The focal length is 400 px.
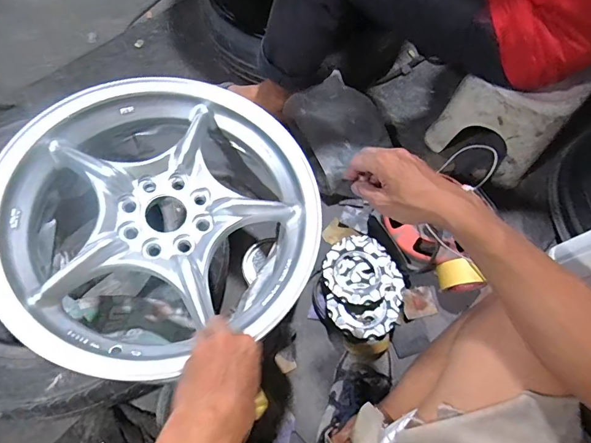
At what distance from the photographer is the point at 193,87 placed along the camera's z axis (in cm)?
57.3

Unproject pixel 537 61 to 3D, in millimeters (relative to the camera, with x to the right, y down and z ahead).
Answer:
(397, -262, 646)

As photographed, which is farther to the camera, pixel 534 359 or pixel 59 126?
pixel 59 126

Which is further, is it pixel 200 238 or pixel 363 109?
pixel 363 109

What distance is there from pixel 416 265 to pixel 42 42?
1096 millimetres

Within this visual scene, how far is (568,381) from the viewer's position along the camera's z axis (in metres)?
0.36

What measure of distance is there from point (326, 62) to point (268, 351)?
602 millimetres

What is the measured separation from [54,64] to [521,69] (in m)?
1.09

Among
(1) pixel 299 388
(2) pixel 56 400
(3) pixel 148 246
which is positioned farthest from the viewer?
(1) pixel 299 388

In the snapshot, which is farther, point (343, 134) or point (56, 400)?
point (343, 134)

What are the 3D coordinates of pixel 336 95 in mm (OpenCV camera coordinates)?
(88, -275, 865)

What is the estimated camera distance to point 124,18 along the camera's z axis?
110.2cm

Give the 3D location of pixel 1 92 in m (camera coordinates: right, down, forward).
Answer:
(-0.754, -0.330, 1.024)

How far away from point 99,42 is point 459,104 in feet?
3.07

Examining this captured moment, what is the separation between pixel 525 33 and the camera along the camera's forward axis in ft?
1.97

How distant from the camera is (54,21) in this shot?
3.503 feet

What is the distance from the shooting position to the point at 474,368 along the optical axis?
1.408 feet

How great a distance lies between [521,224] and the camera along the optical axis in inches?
35.01

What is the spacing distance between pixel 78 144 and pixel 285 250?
32.6 centimetres

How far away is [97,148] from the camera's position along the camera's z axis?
1.917 ft

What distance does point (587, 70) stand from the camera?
0.67m

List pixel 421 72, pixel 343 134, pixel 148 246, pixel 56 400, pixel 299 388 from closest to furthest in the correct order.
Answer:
1. pixel 148 246
2. pixel 56 400
3. pixel 299 388
4. pixel 343 134
5. pixel 421 72

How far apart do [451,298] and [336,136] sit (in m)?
0.44
